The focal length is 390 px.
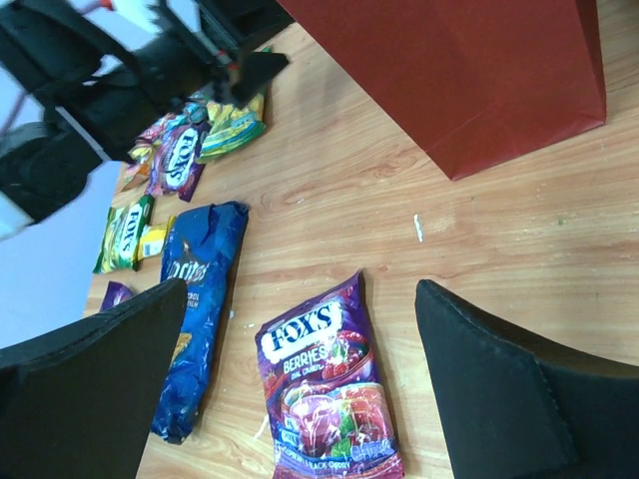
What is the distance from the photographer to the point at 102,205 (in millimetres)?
879

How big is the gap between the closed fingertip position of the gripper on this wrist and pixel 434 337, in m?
0.052

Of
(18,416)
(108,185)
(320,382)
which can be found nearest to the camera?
(18,416)

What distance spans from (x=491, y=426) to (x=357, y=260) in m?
0.284

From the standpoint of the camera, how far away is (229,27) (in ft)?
0.989

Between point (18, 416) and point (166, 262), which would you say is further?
point (166, 262)

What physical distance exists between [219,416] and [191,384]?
0.049 meters

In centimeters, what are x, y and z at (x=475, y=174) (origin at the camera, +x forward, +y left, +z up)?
(31.7, -13.0, 5.1)

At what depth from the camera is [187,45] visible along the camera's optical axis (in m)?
0.332

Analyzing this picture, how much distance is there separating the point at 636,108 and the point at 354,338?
0.257 metres

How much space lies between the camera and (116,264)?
26.93 inches

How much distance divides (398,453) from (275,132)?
40.0cm

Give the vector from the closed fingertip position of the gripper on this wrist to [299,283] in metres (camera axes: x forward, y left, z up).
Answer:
(0.263, 0.012, -0.030)

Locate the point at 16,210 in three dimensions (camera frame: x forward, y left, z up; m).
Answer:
(0.298, 0.233, 0.021)

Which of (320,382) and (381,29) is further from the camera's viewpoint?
(320,382)

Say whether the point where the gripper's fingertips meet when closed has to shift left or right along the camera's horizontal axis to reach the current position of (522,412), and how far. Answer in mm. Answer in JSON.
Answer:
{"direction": "right", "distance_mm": 46}

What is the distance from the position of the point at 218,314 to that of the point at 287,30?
1.396ft

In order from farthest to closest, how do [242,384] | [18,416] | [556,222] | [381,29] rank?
1. [242,384]
2. [556,222]
3. [381,29]
4. [18,416]

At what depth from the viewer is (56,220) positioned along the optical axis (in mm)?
809

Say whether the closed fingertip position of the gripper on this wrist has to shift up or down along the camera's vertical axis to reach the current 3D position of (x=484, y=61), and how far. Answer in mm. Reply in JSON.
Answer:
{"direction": "up", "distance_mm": 116}

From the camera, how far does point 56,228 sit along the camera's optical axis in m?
0.806

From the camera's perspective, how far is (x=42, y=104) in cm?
29.1

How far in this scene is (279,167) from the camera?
1.617 ft

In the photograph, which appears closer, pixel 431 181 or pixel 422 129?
pixel 422 129

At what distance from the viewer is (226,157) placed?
1.917ft

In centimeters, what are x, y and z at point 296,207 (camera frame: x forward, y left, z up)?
(45.0, 2.4, 3.4)

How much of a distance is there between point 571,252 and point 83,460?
28.2 centimetres
